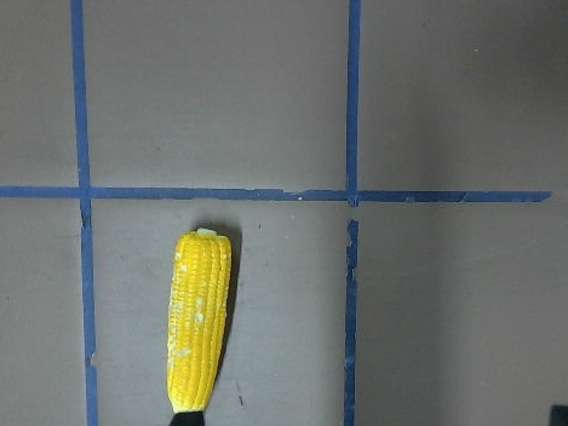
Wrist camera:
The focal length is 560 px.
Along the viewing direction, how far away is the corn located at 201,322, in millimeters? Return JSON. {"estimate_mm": 475}
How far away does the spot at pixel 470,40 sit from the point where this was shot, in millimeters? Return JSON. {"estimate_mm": 488}
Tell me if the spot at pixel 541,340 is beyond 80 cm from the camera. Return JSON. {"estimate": false}
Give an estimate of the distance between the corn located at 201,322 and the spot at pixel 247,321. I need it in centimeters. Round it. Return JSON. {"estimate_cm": 6}
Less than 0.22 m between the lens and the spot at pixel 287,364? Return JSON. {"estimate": false}
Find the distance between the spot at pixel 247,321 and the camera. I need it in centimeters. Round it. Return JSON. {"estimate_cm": 52}
